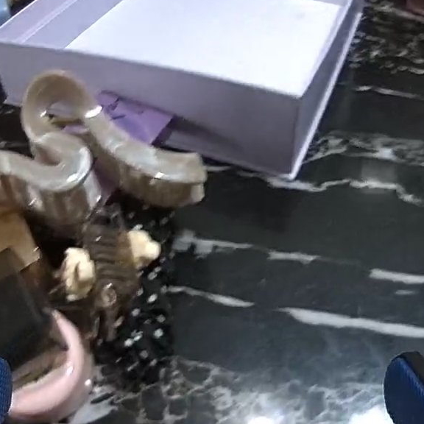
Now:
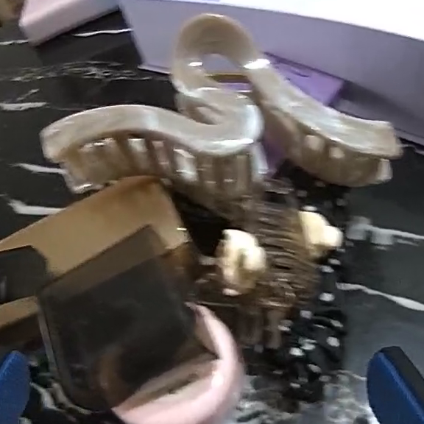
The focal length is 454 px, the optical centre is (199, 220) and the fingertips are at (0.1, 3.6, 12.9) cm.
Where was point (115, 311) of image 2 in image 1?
out of view
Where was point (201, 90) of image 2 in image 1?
[45, 136]
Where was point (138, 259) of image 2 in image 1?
[2, 274]
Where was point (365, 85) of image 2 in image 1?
[191, 119]
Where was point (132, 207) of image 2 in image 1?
out of view
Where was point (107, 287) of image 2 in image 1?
out of view
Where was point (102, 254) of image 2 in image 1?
out of view
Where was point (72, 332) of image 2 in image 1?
out of view
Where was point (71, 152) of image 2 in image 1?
out of view
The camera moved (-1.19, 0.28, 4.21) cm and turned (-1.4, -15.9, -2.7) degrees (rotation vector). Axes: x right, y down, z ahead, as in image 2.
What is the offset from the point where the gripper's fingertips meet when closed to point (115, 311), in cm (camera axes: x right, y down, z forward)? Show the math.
Same point in image 1: out of view, so can't triangulate
Depth by eye ≈ 13.7 cm
Right of the camera = (x − centre x) × depth ÷ focal length = (115 − 199) × 13.7 ÷ 454 = -2.5 cm
Down from the camera = (y − centre y) × depth ÷ focal length = (311 − 220) × 13.7 ÷ 454 = 2.7 cm
Offset = (right, down, depth) − fingertips = (-2.5, 2.7, 13.7) − (0.1, 3.6, 12.9) = (-2.6, -0.9, 0.8) cm
Between the fingers? maybe
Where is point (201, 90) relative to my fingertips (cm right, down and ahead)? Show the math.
Same point in image 1: (45, 136)
Lens distortion: large, but it has little effect on this depth
Without the rotation = (45, 136) rotated by (1.4, 15.9, 2.7) degrees = (180, 125)
Shift in y = 125 − 90 = 35 px
Pixels from centre = 125 − 220 = -95 px
Depth = (focal length × move down − pixels from centre × move ahead) ÷ shift = (454 × 0.28 − (-95) × 4.21) ÷ 35 = (127.12 − (-399.95)) ÷ 35 = 527.07 ÷ 35 = 15.1 cm
Right of the camera ≈ 0.1 cm
Down from the camera ≈ -4.5 cm
Offset = (right, down, depth) − fingertips = (0.1, -4.5, 15.1) − (0.1, 3.6, 12.9) = (0.0, -8.1, 2.2) cm
Between the fingers? no
